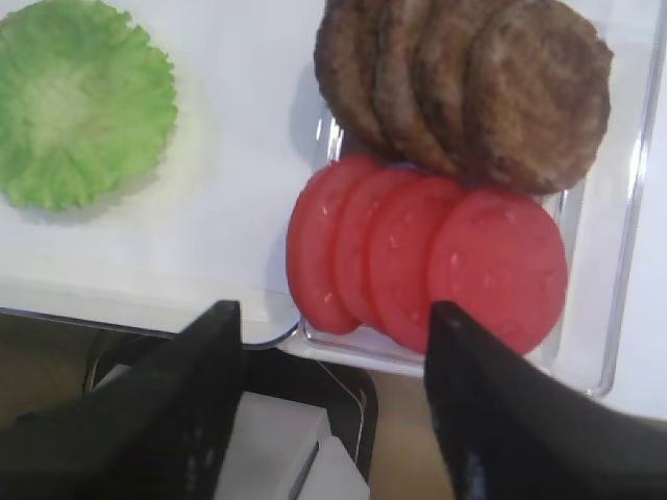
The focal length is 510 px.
How far away does the bright green ruffled lettuce leaf sit from the point where this was shot? A rough figure will do. Answer: 27 centimeters
Find any tomato slices and give the pixel. Answer: 438,255
